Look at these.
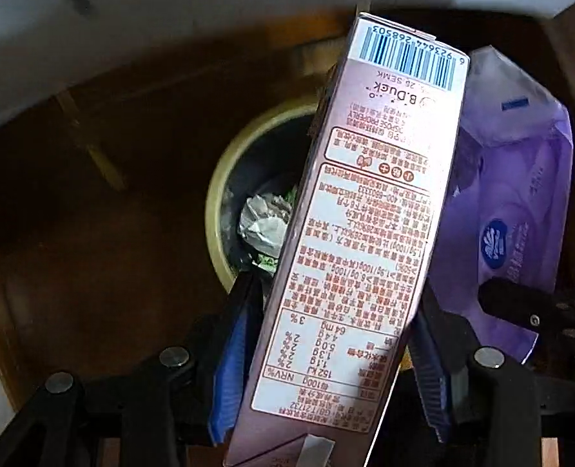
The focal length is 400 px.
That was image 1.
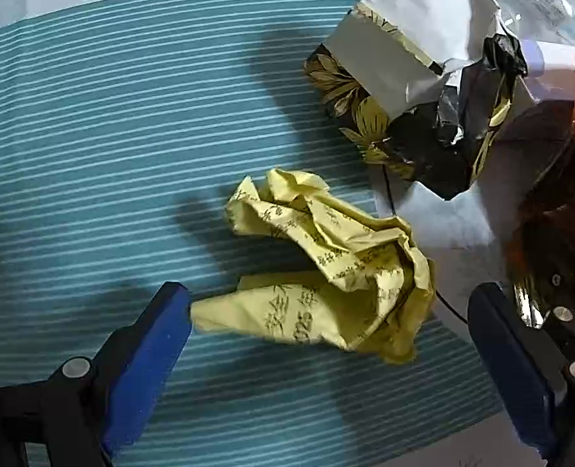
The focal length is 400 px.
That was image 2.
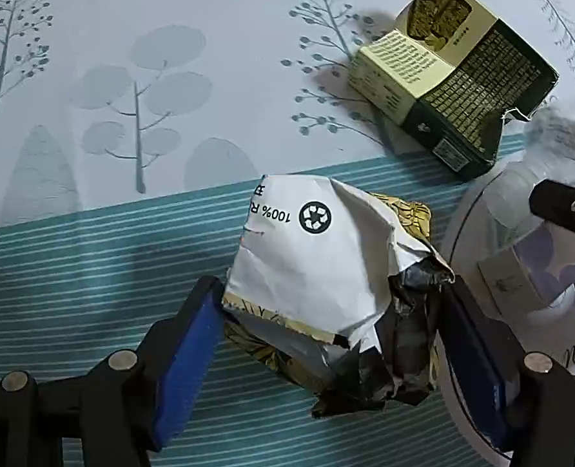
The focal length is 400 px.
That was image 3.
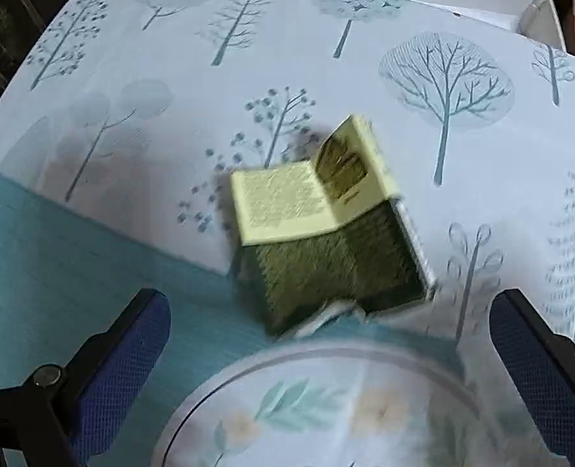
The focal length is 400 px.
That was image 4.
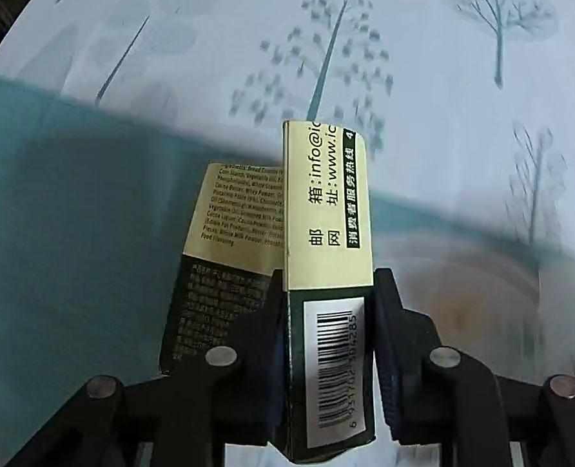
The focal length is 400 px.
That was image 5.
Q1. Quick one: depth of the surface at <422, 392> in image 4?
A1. 19 cm from the camera.

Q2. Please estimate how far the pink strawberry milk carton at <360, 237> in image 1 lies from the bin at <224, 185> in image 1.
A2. Around 27 cm, point to point.

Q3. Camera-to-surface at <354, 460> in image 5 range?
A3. I'd estimate 16 cm.

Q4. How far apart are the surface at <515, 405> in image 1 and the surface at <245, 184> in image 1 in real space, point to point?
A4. Roughly 37 cm in a straight line.

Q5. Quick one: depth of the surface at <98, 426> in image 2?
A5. I'd estimate 7 cm.

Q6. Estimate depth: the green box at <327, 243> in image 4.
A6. Maybe 20 cm.

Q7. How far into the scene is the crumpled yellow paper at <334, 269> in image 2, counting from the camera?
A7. Roughly 11 cm.

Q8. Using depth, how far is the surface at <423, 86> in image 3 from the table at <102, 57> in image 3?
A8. They're about 18 cm apart.

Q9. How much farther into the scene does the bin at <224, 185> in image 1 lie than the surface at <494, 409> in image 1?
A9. Close to 29 cm.

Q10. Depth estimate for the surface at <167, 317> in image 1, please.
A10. 59 cm.

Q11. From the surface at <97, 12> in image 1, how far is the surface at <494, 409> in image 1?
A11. Somewhere around 14 cm.

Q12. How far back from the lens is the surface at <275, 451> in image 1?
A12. It's about 9 cm away.

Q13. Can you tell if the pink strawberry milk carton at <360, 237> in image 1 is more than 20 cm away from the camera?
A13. No.

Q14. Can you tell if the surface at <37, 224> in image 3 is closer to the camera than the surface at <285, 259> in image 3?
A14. No.

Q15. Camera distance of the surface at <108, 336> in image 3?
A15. That's 17 cm.

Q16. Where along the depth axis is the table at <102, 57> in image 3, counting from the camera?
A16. 20 cm.

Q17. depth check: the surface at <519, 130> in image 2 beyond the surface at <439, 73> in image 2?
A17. Yes.

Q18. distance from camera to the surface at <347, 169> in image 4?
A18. 19 cm from the camera.

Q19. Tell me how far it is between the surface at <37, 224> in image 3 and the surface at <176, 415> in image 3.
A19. About 15 cm.

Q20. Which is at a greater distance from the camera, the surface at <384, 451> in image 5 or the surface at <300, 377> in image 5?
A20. Looks like the surface at <384, 451> in image 5.

